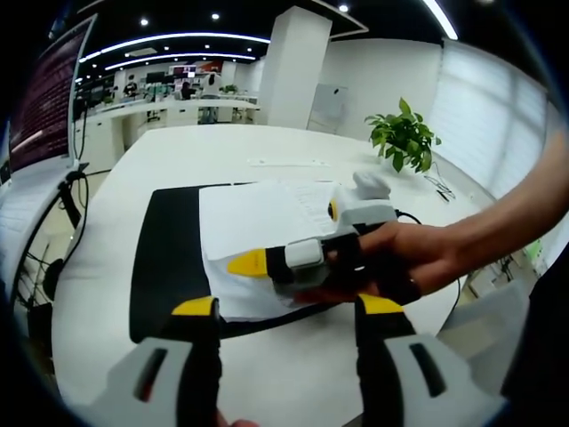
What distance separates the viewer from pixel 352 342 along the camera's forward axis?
0.583 feet

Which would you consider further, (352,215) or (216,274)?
(216,274)

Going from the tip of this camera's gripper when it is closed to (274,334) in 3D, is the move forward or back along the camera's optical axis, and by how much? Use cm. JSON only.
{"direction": "forward", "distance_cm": 6.2}

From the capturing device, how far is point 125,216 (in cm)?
25.9

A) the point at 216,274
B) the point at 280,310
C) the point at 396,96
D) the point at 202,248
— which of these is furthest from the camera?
the point at 396,96

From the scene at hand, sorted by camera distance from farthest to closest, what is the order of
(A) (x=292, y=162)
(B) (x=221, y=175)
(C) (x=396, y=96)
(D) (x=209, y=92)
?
1. (D) (x=209, y=92)
2. (C) (x=396, y=96)
3. (A) (x=292, y=162)
4. (B) (x=221, y=175)

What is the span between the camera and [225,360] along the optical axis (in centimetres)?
14.0

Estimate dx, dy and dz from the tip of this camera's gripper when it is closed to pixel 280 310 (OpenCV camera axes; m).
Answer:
(-0.010, 0.055, 0.084)

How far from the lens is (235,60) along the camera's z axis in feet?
17.845

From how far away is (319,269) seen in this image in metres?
0.167

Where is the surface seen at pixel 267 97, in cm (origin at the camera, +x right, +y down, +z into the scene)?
(-30.1, -181.6, 253.0)

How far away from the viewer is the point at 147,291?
17.3 centimetres

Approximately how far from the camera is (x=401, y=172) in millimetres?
895

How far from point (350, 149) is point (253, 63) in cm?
750.6

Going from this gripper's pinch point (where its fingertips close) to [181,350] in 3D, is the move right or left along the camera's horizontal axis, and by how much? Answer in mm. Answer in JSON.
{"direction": "left", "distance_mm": 45}

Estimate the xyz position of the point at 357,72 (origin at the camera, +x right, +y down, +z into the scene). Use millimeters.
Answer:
(1228, -2421, 2378)

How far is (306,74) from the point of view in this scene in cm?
233.2

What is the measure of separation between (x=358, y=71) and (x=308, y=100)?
1.095 meters

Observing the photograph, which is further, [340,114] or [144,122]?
[144,122]

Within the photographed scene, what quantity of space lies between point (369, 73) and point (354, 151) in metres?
2.506

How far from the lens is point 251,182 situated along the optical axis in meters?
0.438

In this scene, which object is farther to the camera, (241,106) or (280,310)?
(241,106)

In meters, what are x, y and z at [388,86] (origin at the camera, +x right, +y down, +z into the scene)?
(1.531, -1.906, 2.036)

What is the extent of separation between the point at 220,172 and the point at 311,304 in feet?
1.255

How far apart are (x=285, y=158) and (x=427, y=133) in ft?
2.371

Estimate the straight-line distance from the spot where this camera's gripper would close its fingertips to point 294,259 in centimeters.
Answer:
5.3

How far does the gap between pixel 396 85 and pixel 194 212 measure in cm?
304.3
